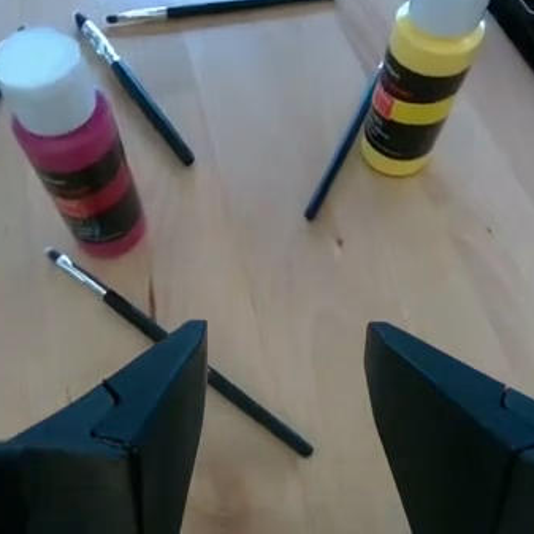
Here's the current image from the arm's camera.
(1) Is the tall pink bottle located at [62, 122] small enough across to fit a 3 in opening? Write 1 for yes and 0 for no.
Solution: 1
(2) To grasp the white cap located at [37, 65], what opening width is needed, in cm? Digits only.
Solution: 2.5
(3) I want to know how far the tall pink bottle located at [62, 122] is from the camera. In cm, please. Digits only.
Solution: 16.2
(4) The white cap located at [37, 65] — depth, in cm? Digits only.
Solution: 15.2
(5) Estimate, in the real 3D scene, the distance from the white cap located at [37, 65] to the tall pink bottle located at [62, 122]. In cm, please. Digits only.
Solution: 1.8
